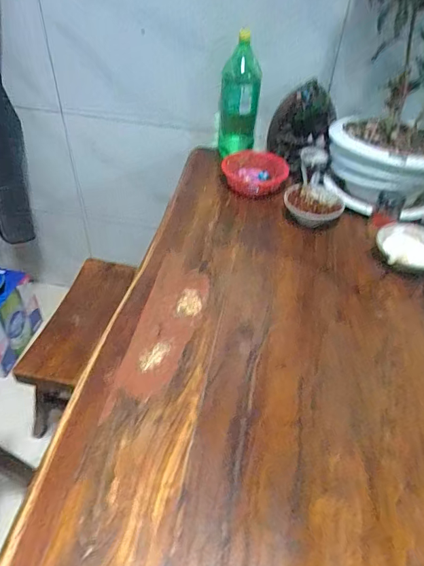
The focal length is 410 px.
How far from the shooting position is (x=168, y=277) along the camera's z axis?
0.82 metres

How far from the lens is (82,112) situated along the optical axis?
4.519 ft

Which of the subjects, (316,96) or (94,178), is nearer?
(316,96)

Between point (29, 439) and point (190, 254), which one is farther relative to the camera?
point (29, 439)

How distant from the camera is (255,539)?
1.667ft

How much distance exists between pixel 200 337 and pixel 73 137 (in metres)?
1.06

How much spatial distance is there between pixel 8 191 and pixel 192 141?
67.6 centimetres

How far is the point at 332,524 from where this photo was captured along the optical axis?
0.52 m

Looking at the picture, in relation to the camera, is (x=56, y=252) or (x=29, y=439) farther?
(x=56, y=252)

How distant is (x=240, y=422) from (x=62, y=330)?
0.67 meters

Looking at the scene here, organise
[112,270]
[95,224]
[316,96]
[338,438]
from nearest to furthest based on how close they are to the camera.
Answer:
[338,438] < [316,96] < [112,270] < [95,224]

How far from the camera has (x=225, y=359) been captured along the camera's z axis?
2.275ft

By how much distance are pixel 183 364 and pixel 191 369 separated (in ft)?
0.06

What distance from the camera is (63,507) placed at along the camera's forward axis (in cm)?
52.7

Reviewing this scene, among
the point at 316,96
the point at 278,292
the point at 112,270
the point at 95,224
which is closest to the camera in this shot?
the point at 278,292

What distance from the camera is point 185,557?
0.50 meters

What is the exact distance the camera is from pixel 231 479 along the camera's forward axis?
55.4 centimetres

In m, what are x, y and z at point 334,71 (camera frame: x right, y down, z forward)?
(0.288, -0.495, 0.967)

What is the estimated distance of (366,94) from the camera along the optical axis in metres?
0.95

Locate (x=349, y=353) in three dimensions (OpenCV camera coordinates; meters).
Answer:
(0.241, 0.123, 0.723)

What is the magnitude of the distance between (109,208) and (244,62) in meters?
0.90

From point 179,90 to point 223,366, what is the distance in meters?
1.02

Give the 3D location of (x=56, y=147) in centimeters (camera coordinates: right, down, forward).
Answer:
(-55.7, -48.4, 147.3)
